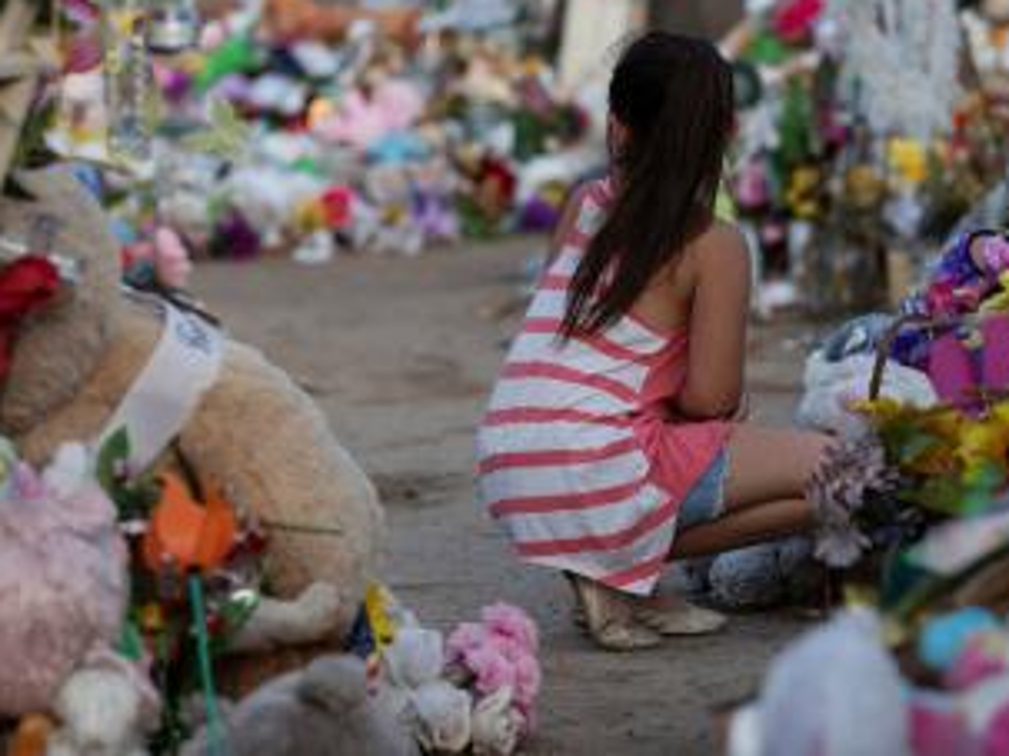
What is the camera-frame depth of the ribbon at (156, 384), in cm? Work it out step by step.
Edge pixels: (199, 312), (123, 480)
True size parallel to the image plane ≈ 27.1 cm
Size in the image = √((199 − 123)² + (480 − 312)²) = 184 px
Focal length ≈ 3270 px
Distance from the camera = focal length × true size / size in the image = 3270 × 27.1 / 184 = 481.6 cm
